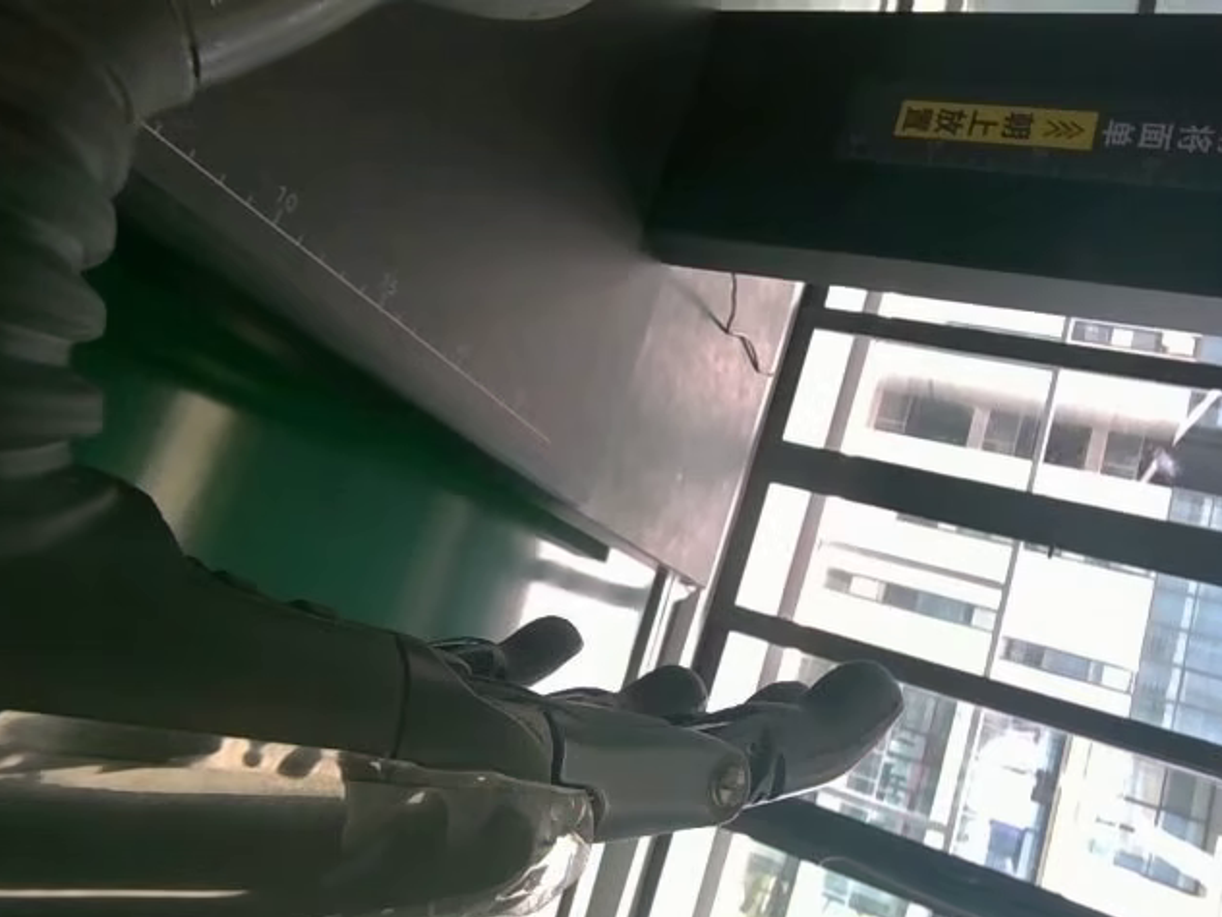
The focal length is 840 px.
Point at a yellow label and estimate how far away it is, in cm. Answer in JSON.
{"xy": [985, 124], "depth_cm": 34.0}
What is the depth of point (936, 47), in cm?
34.9
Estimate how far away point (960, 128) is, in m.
0.343
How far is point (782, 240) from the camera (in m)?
0.363
